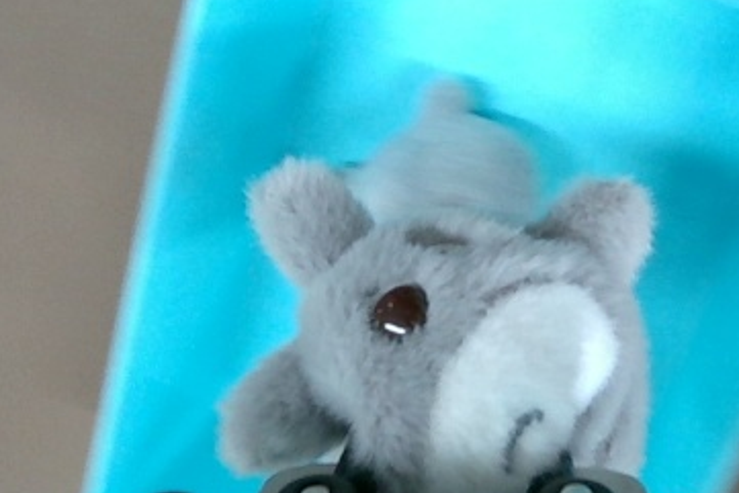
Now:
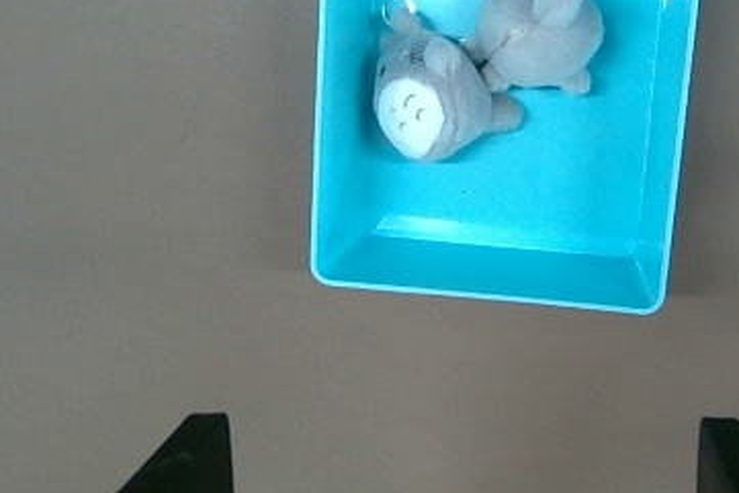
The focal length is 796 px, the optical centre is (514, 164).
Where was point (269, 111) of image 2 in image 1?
[112, 211]
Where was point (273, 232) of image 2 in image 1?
[92, 368]
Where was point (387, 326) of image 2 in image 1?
out of view
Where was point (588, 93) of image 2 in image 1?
hidden
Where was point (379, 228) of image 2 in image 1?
hidden
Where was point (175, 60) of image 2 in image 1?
out of view
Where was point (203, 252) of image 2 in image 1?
out of view
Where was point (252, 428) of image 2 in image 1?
out of view
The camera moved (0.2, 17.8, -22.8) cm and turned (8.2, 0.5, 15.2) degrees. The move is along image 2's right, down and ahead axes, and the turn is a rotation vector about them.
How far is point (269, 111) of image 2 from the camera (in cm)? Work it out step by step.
In image 1: (112, 211)
Lens distortion: small
Corrected for the turn = (112, 211) rotated by (-8.2, -0.5, -15.2) degrees = (134, 436)
Disparity in y = 436 − 111 = 325 px
Pixels from centre = 436 − 164 = 272 px
Depth = (focal length × move down − pixels from centre × move ahead) / disparity = (796 × 17.8 − 272 × (-22.8)) / 325 = (14168.8 − (-6201.6)) / 325 = 20370.4 / 325 = 62.7 cm
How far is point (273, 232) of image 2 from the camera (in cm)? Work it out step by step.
In image 1: (92, 368)
Lens distortion: small
Corrected for the turn = (92, 368) rotated by (-8.2, -0.5, -15.2) degrees = (146, 609)
Disparity in y = 609 − 232 = 377 px
Pixels from centre = 609 − 164 = 445 px
Depth = (focal length × move down − pixels from centre × move ahead) / disparity = (796 × 17.8 − 445 × (-22.8)) / 377 = (14168.8 − (-10146)) / 377 = 24314.8 / 377 = 64.5 cm
